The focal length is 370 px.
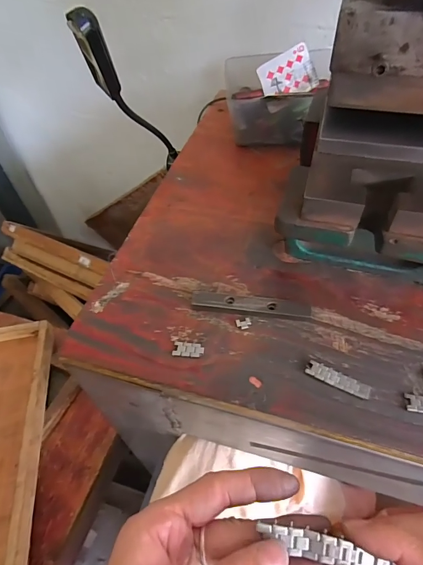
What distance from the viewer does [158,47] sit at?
621 mm

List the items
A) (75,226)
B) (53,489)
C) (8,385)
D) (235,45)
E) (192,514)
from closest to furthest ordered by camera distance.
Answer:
(192,514), (53,489), (8,385), (235,45), (75,226)

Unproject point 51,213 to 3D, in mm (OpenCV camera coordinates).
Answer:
(-439, -189, 1001)

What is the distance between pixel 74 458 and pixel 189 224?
1.090 feet

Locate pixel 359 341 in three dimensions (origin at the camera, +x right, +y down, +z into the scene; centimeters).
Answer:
(11.9, 4.8, 29.5)

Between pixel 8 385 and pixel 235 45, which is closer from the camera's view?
pixel 8 385

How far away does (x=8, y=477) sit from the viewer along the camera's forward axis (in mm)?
424

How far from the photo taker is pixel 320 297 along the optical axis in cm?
32.4

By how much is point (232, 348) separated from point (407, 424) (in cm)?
13.3

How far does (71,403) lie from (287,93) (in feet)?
1.678

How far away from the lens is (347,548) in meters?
0.163

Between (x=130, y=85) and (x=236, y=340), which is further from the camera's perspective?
(x=130, y=85)

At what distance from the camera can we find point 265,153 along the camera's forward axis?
46.6 cm

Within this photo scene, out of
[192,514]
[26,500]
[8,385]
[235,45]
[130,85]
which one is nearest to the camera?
[192,514]

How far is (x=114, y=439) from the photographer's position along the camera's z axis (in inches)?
18.81

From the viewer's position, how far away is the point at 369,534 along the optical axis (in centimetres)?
15.7

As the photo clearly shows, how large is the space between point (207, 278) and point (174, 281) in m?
0.032

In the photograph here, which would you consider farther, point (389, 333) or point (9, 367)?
point (9, 367)

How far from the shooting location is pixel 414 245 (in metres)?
0.250

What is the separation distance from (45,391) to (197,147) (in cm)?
38.5

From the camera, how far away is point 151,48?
0.624m

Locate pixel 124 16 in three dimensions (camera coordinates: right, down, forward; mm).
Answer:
(-142, -433, 595)

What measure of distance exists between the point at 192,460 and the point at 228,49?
585 mm
